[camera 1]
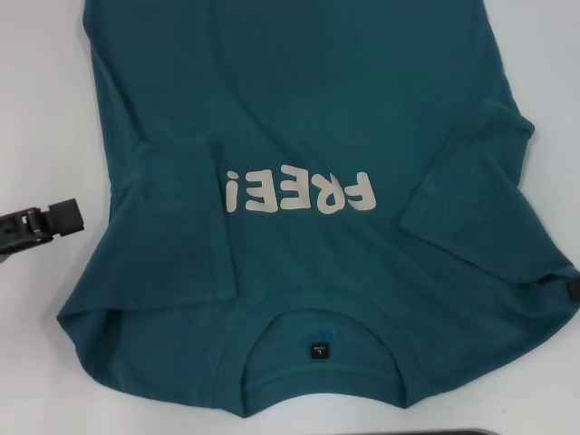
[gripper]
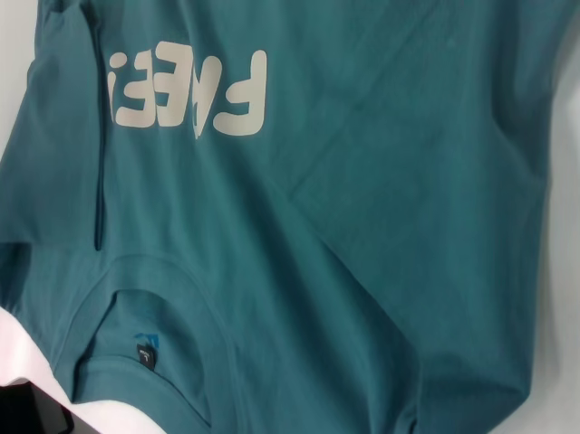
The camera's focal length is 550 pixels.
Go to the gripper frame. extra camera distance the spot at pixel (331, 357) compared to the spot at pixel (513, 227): 5cm
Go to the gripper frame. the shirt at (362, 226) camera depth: 25cm
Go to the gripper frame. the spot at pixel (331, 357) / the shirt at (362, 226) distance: 6cm
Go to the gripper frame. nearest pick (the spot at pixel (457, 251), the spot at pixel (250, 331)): The spot at pixel (457, 251)
